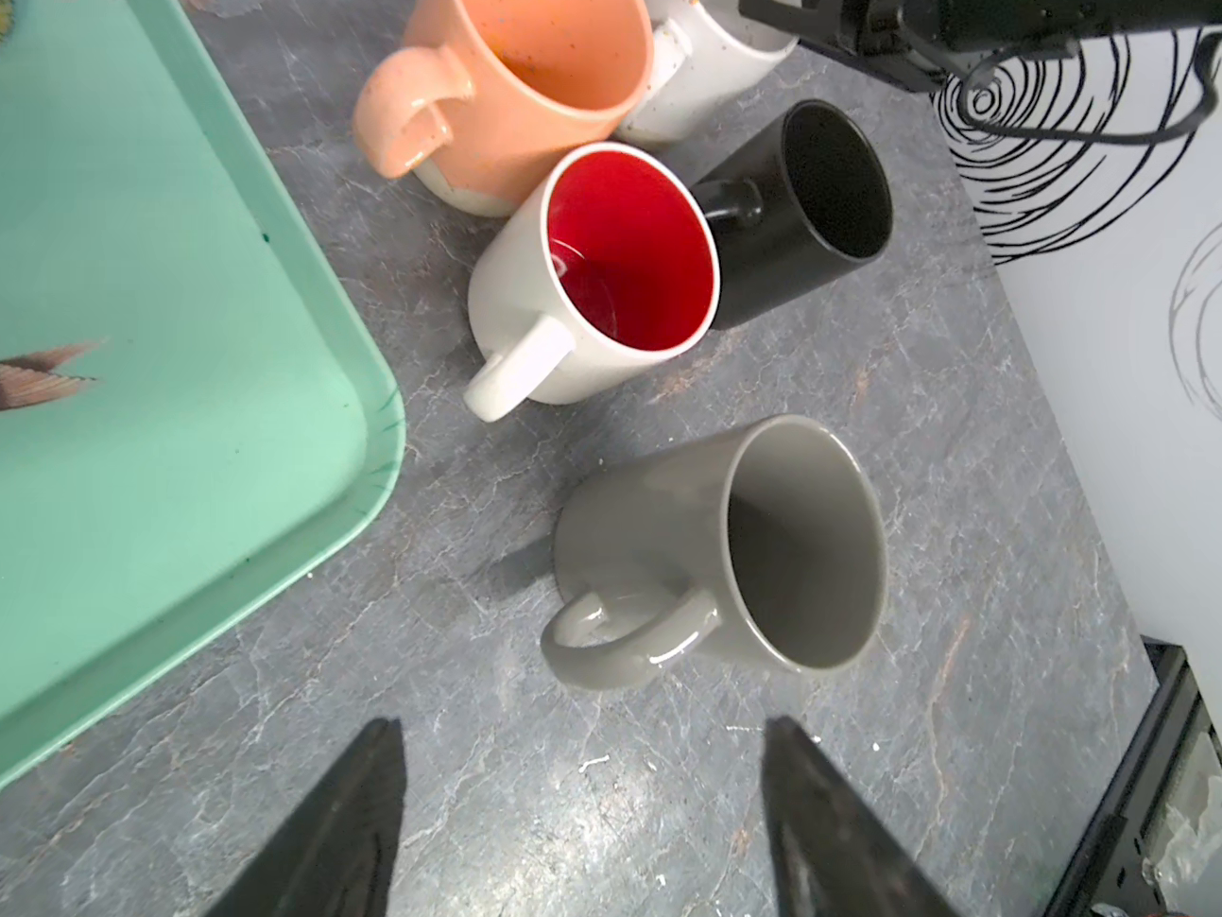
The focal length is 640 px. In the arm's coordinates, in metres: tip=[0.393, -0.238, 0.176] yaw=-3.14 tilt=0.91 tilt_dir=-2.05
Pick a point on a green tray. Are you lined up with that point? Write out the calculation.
Green tray: at (125, 200)
Spot straight below the gripper: (339, 664)
Error right in the image ≈ -0.091 m
Error up in the image ≈ 0.148 m
Image right, in the arm's axes = (cos(yaw), sin(yaw)) = (cos(-3.14), sin(-3.14)) = (-1.000, -0.002)
Image up, in the arm's axes = (-sin(yaw), cos(yaw)) = (0.002, -1.000)
Move = error right * image right + error up * image up = -0.091 * (-1.000, -0.002) + 0.148 * (0.002, -1.000) = (0.091, -0.148) m
Goal = tip + move = (0.393, -0.238) + (0.091, -0.148) = (0.484, -0.386) m
Distance to move = sqrt(0.091^2 + (-0.148)^2) = 0.174 m
Lined up (within 0.02 m)? 0.174 >= 0.02, so no
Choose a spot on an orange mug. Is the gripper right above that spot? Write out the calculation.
Orange mug: at (536, 30)
Spot straight below the gripper: (339, 664)
Error right in the image ≈ 0.045 m
Error up in the image ≈ 0.246 m
Image right, in the arm's axes = (cos(yaw), sin(yaw)) = (cos(-3.14), sin(-3.14)) = (-1.000, -0.002)
Image up, in the arm's axes = (-sin(yaw), cos(yaw)) = (0.002, -1.000)
Move = error right * image right + error up * image up = 0.045 * (-1.000, -0.002) + 0.246 * (0.002, -1.000) = (-0.045, -0.246) m
Goal = tip + move = (0.393, -0.238) + (-0.045, -0.246) = (0.348, -0.484) m
Distance to move = sqrt((-0.045)^2 + (-0.246)^2) = 0.250 m
Lined up (within 0.02 m)? 0.250 >= 0.02, so no
